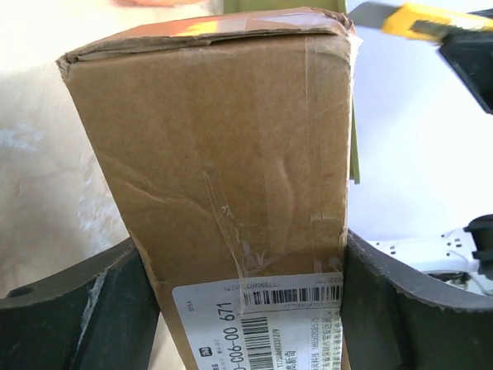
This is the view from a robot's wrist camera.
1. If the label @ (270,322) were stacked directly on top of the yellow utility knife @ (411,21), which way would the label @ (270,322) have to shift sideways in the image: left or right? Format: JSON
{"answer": "right"}
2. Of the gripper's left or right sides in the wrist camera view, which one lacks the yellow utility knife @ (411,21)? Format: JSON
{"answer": "left"}
